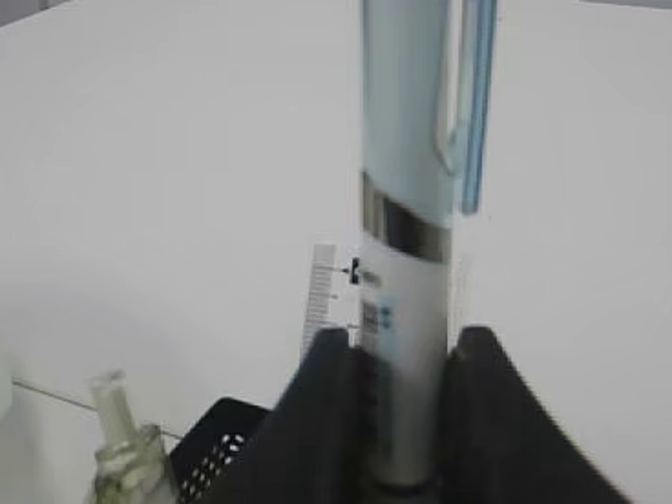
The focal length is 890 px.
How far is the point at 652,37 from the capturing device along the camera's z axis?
67.1 cm

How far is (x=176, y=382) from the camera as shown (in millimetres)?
364

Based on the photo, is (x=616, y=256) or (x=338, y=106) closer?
(x=616, y=256)

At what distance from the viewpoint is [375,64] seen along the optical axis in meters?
0.098

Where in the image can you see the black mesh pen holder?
(212,468)

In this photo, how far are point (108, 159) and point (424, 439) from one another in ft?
1.512

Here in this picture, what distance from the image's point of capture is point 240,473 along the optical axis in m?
0.086

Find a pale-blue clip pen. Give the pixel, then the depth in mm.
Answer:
(417, 110), 99 mm

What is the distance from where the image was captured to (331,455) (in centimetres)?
8.8

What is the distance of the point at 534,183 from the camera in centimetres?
48.4

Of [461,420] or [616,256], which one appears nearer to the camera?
[461,420]

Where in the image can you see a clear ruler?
(324,291)

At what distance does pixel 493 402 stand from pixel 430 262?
0.76 inches

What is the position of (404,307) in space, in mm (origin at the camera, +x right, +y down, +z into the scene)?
(8, 7, 109)

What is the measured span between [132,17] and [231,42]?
127 millimetres

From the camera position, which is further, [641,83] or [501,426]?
[641,83]

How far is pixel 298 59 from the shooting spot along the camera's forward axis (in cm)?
67.7

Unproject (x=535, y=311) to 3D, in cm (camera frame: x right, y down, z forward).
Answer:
(8.6, 2.6, 38.6)

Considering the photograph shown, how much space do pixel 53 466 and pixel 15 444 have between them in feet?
0.072

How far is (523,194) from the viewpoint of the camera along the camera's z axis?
475 millimetres
